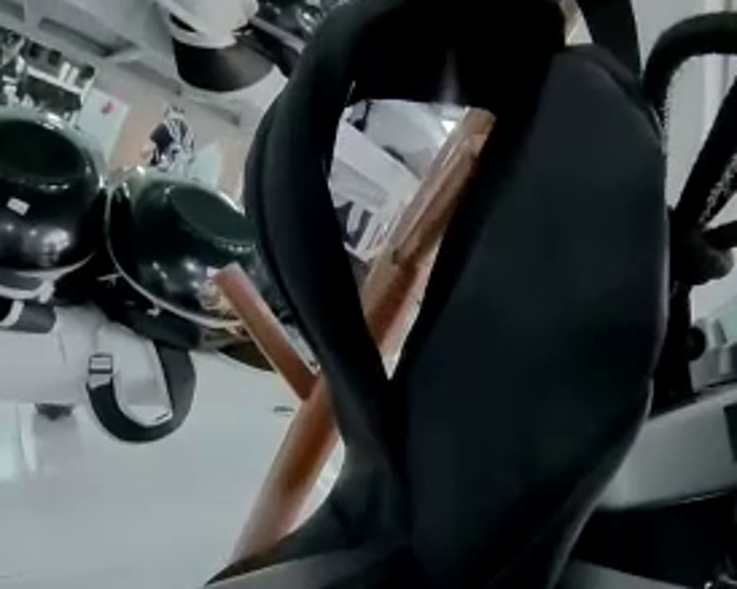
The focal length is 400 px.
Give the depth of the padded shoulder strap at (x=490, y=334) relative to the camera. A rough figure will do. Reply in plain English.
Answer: Close to 87 mm.
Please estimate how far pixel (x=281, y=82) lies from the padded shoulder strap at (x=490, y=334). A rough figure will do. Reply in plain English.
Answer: Around 510 mm.
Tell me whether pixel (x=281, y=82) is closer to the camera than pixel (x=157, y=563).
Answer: Yes
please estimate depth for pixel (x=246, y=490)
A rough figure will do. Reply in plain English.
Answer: Close to 966 mm.
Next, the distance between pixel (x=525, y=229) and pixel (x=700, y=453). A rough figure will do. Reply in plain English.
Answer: My estimate is 94 mm.
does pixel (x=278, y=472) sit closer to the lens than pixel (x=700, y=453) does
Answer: No
